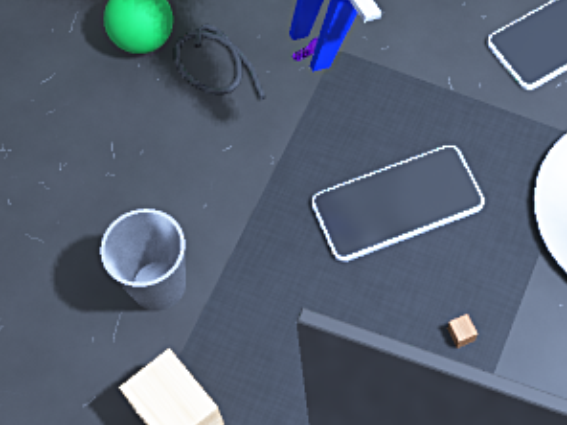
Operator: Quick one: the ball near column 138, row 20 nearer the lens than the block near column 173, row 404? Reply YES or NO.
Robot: NO
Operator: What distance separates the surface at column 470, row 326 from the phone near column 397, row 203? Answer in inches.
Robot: 5.4
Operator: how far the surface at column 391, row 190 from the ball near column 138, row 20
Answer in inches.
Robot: 11.4
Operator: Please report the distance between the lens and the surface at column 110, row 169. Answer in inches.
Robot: 42.7
